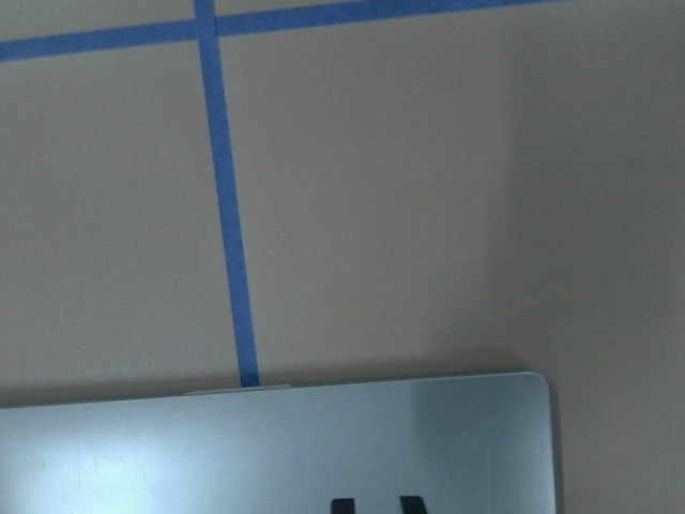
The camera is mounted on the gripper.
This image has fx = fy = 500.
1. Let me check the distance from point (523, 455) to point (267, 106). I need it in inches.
Roughly 8.6 in in a straight line.
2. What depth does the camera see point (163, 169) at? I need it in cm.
Its depth is about 25.0 cm.
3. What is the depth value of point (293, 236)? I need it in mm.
Point (293, 236) sits about 251 mm away.
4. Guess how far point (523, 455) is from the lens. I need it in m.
It's 0.253 m away.
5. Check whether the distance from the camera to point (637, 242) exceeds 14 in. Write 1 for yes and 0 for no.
0
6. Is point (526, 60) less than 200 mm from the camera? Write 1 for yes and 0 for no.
0
